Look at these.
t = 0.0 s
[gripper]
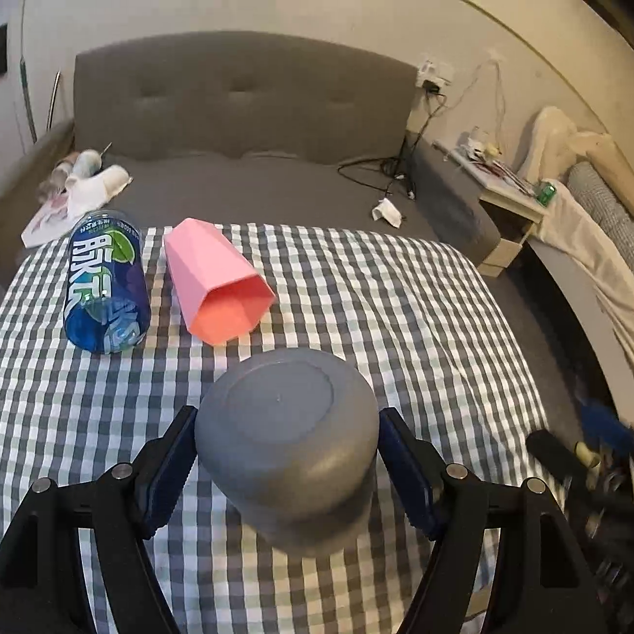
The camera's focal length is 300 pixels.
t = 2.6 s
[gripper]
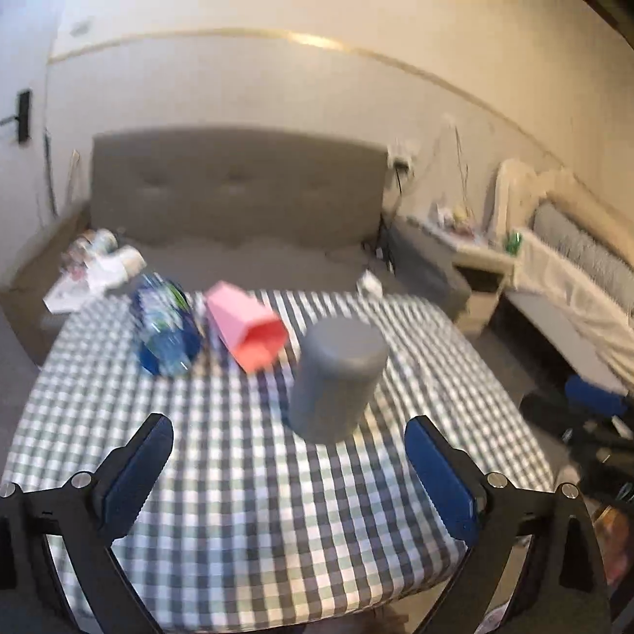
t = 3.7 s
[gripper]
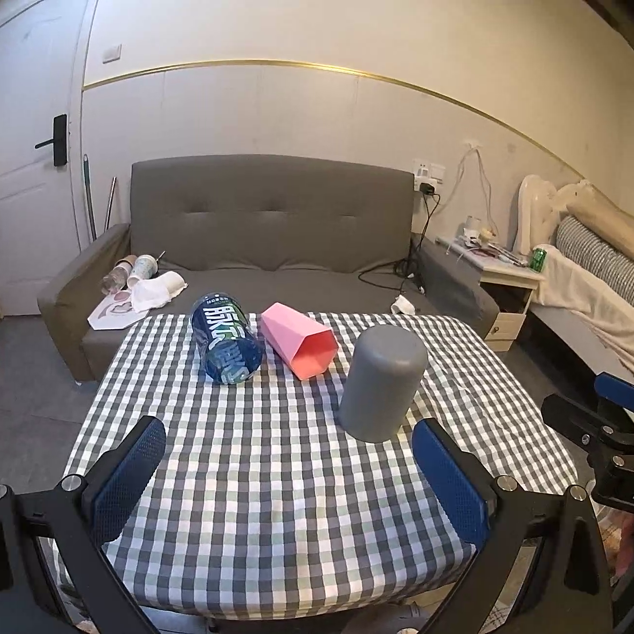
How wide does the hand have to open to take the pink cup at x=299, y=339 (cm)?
5.9cm

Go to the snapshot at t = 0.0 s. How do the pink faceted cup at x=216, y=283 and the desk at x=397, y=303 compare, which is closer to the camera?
the pink faceted cup

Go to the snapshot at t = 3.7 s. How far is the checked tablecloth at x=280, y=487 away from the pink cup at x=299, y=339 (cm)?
15.7cm

